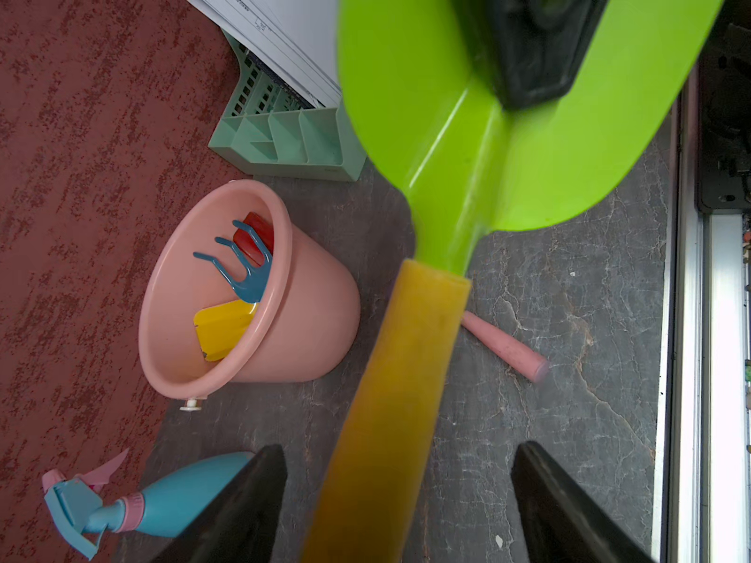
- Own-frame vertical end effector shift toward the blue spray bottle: down
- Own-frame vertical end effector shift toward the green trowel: up
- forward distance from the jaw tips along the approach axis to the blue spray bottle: 132 mm
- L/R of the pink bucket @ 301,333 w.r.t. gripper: left
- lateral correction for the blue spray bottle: left: 256 mm
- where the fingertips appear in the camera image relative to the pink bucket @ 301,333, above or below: below
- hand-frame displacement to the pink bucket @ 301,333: left: 101 mm, down: 107 mm and forward: 207 mm
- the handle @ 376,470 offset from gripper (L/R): left: 5 mm
